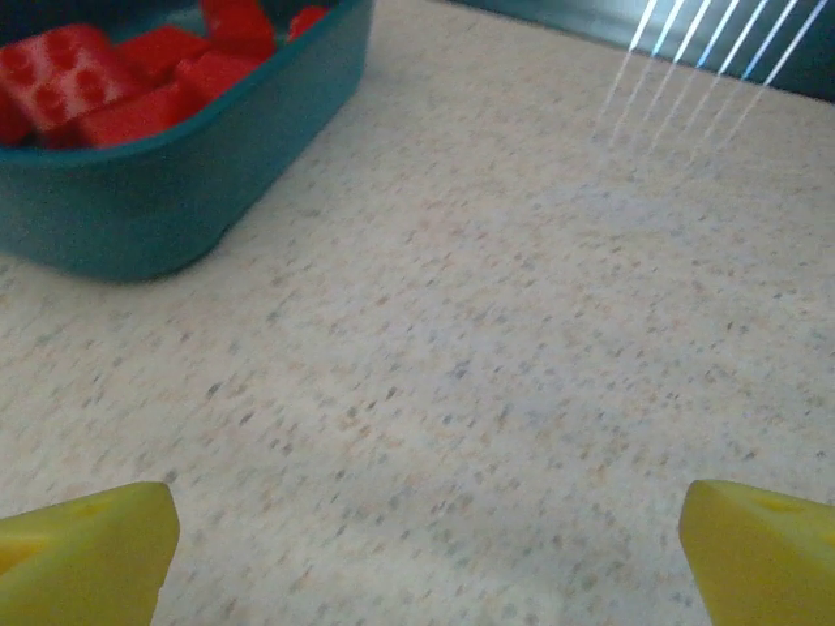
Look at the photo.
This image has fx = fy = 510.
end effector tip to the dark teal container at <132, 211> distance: 134mm
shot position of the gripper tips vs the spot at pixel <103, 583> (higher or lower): higher
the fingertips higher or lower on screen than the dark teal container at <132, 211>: lower
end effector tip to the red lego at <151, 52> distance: 282mm
